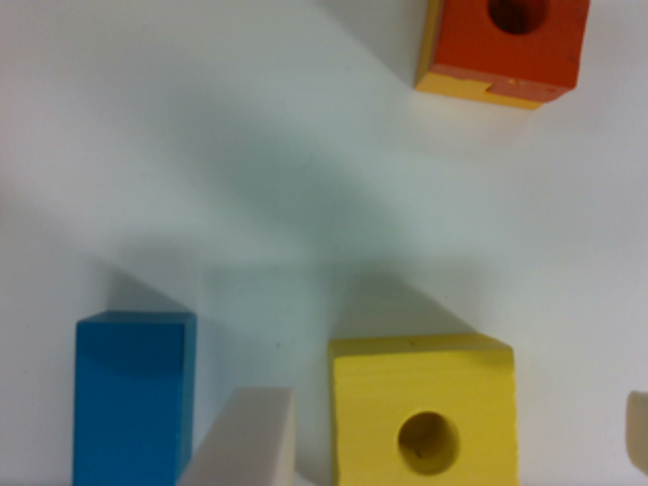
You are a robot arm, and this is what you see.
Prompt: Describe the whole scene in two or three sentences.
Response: Several painted blocks sit on a plain white surface, casting soft shadows. There is a blue block, a yellow block with a round hole, and a red-orange and yellow piece that also has a hole. Pale, blurry shapes that look like gripper fingers poke in at the lower edge and the right edge.

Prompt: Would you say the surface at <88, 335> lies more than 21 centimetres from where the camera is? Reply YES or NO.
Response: NO

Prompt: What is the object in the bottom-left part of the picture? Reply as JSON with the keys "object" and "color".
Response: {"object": "block", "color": "blue"}

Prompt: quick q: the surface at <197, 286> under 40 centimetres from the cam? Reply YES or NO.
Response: YES

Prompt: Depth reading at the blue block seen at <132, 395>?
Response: About 16.9 centimetres

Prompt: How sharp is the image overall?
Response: Slightly soft and blurry

